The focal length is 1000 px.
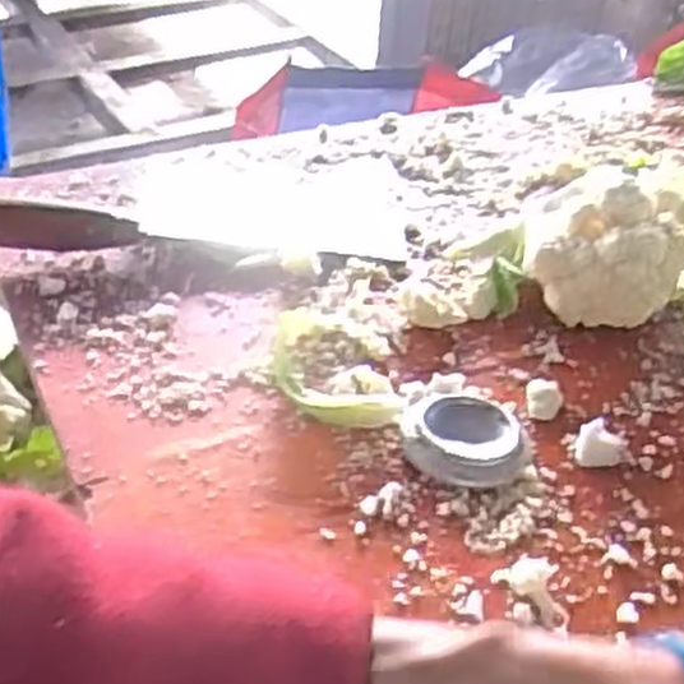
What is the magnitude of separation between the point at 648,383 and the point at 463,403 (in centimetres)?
10.6

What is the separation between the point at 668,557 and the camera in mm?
435

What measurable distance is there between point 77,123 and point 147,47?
0.335 meters

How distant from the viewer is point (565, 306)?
55.2 cm

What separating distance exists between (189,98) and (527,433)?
1.270 meters

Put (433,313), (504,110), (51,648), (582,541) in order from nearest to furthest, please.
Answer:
(51,648), (582,541), (433,313), (504,110)

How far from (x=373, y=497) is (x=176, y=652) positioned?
0.625 feet

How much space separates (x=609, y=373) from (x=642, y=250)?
0.217 ft

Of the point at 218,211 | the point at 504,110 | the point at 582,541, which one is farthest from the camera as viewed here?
the point at 504,110

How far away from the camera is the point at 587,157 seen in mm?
727

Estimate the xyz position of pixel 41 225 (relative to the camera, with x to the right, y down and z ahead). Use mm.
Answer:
(-174, -68, 576)

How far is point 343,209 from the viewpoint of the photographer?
648 millimetres

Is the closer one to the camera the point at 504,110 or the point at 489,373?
the point at 489,373

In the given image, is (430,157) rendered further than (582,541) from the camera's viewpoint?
Yes

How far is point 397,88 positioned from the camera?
0.967 metres

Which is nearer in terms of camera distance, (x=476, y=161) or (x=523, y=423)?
(x=523, y=423)

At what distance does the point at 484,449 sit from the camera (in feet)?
1.544

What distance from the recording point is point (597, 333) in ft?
1.832

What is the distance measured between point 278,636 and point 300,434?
21.1 cm

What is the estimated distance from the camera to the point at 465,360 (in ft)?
1.753

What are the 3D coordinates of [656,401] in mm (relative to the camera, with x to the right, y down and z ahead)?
(161, 30, 519)

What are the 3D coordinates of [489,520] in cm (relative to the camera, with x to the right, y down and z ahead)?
(6.5, 7.8, 44.5)

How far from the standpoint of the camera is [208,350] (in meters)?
0.530
